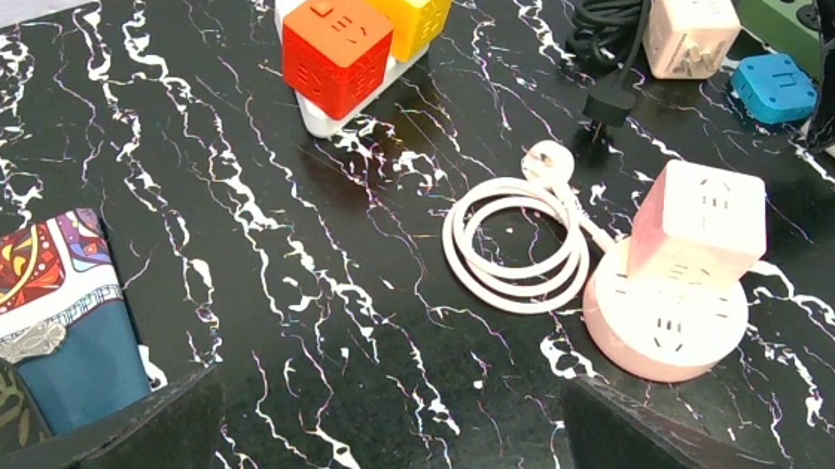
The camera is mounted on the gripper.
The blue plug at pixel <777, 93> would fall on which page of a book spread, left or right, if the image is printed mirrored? left
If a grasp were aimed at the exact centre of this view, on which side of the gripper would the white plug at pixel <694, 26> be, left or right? right
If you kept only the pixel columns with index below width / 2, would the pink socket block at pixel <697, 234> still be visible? no
